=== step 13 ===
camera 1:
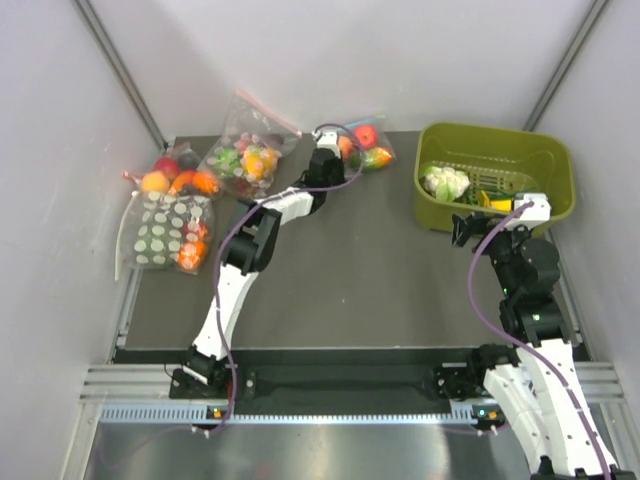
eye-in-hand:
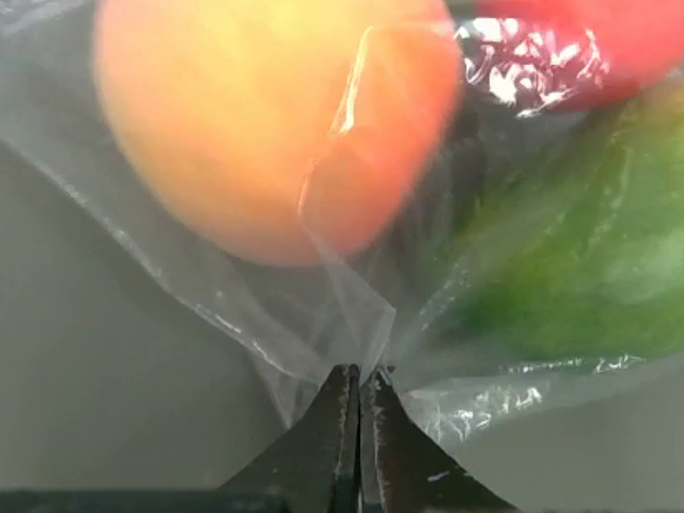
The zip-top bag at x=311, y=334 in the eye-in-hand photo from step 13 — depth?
~15.6 cm

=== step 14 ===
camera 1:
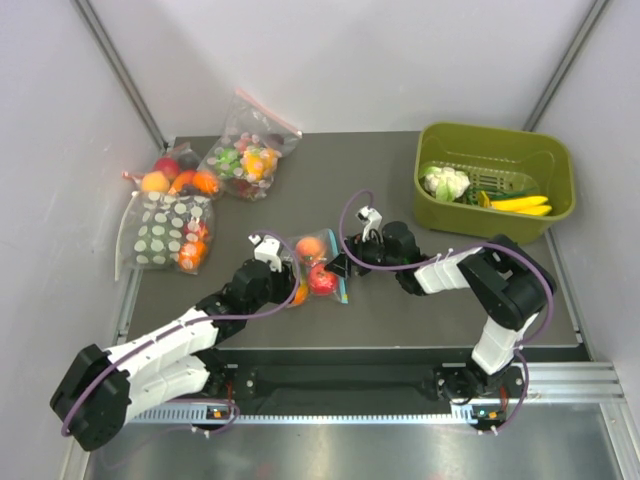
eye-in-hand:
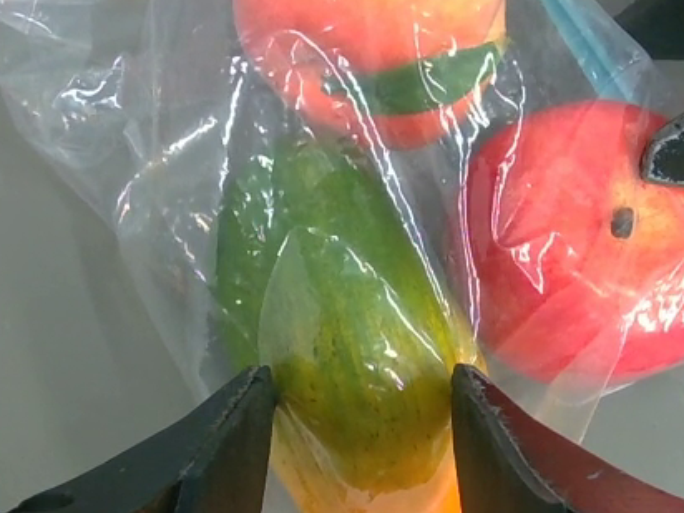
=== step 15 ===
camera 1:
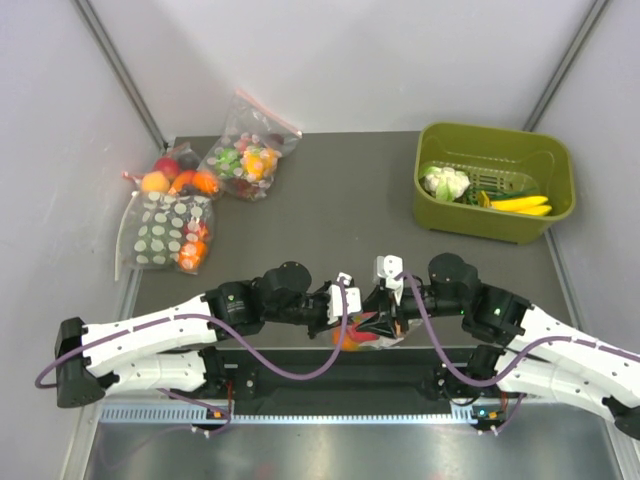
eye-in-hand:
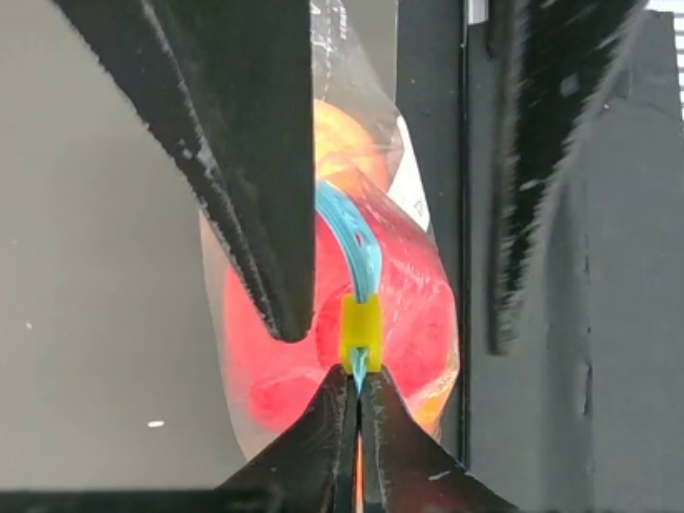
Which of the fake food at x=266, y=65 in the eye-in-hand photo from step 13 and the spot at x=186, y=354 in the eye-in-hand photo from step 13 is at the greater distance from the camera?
the spot at x=186, y=354 in the eye-in-hand photo from step 13

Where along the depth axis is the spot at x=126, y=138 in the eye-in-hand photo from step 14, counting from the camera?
~19.7 cm

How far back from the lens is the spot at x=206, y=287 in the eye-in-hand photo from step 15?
~34.3 cm

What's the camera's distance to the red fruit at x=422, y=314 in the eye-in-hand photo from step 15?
~17.3 cm

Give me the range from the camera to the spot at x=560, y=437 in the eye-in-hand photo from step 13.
~16.7 cm

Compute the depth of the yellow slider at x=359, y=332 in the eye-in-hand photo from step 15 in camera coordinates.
~14.2 cm

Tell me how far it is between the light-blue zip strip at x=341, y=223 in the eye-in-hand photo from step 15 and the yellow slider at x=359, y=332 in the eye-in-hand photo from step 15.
~3.3 cm

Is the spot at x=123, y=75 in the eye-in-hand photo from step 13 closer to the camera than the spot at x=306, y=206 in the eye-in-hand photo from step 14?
yes

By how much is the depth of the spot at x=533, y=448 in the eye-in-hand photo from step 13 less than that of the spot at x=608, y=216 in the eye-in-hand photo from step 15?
17.1 cm

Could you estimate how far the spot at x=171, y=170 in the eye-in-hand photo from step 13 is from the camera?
~12.1 cm

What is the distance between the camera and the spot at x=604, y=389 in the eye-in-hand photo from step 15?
~31.3 cm

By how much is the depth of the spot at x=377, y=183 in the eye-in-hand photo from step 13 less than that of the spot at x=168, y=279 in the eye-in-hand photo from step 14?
6.3 cm

